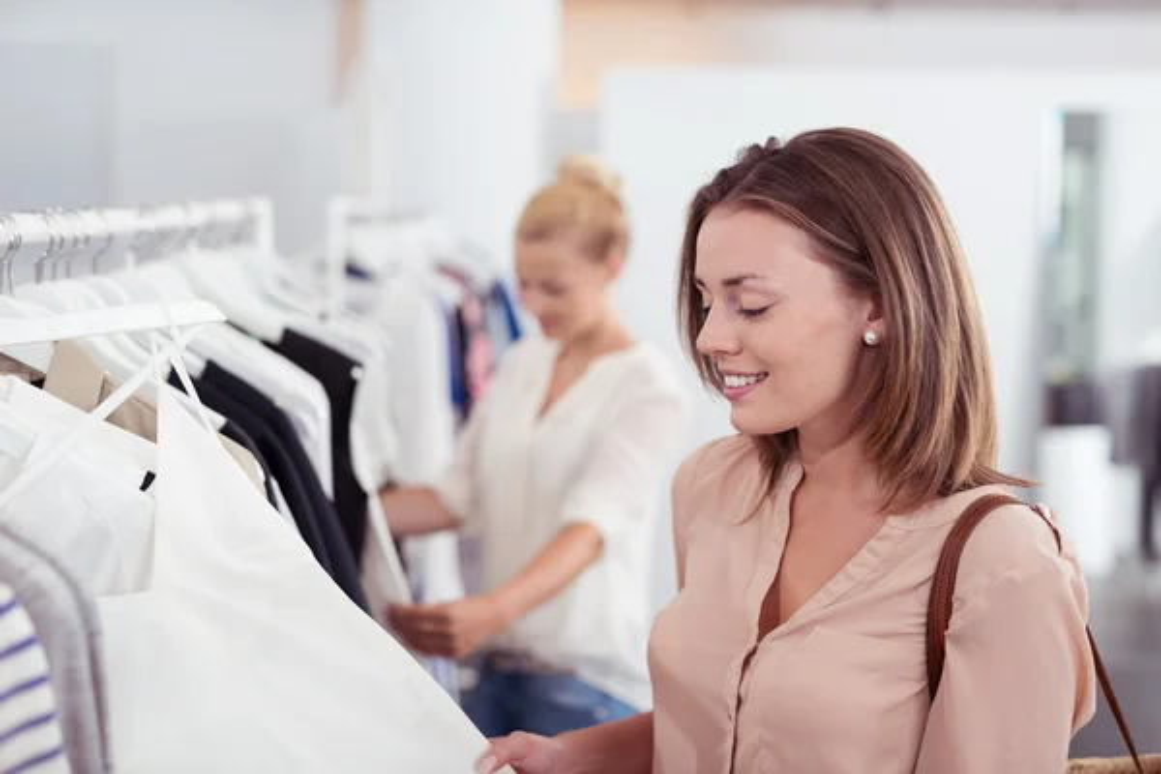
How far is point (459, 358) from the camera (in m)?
3.879
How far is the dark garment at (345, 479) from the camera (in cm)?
235.9
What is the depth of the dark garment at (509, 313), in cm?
442.6
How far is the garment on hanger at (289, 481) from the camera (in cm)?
197.0
